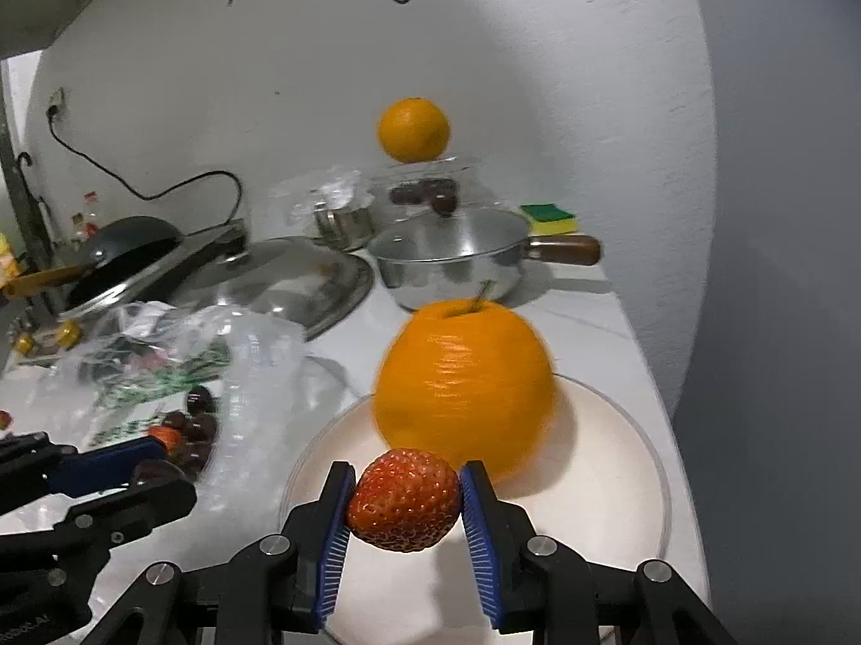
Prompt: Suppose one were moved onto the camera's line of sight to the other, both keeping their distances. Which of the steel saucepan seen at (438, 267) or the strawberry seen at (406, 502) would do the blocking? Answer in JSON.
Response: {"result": "the strawberry"}

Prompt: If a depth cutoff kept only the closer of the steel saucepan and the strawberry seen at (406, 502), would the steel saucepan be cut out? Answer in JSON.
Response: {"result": "yes"}

